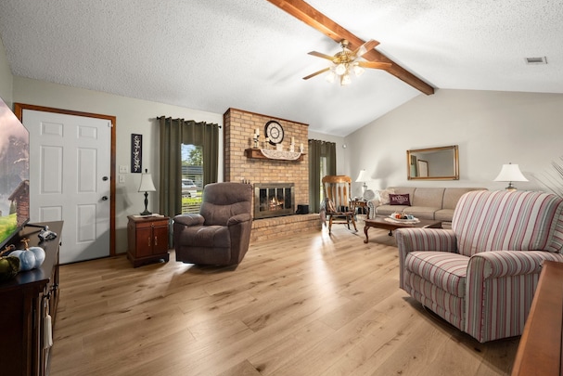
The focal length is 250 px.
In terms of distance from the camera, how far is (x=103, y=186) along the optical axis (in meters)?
3.37

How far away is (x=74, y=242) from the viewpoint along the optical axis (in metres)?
3.17

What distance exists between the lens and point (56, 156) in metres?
3.05

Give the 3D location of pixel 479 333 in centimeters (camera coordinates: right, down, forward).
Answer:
(117, 86, 148)

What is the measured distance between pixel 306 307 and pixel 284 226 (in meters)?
2.59

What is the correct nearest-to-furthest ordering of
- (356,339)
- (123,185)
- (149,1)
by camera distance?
1. (356,339)
2. (149,1)
3. (123,185)

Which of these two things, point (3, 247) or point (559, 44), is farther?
point (559, 44)

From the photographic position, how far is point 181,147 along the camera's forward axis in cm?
391

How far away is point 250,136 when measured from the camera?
4596mm

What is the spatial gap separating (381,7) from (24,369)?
3434 mm

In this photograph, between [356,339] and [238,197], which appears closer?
[356,339]

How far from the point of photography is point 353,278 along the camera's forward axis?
259 cm

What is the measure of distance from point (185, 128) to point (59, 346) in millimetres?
3061

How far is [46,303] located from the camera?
1264 millimetres

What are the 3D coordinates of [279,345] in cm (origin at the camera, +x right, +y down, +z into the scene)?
(-1, 97, 154)

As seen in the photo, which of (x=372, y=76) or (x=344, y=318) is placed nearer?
(x=344, y=318)

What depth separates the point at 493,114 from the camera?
454 cm

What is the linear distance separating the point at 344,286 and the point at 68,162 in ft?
11.8

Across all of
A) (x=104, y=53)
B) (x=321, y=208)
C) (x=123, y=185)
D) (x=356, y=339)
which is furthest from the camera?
(x=321, y=208)

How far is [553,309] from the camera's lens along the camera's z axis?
2.65 ft

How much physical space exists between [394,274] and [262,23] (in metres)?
3.04

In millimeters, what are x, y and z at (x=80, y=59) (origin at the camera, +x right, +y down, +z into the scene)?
(-2239, -1424, 2755)

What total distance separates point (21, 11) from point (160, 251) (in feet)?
8.53
